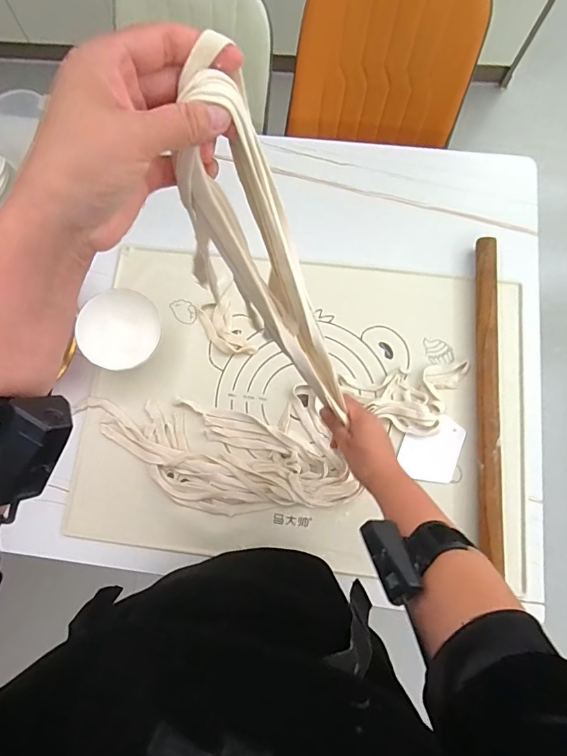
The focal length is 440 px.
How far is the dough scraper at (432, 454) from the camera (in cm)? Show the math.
Edge pixels: (445, 415), (426, 482)
Physical size: about 10.8 cm
Size in the image = sqrt((445 - 426)^2 + (482 - 415)^2) = 70 px
Depth = focal length * physical size / size in the image = 440 * 10.8 / 70 = 67.9 cm
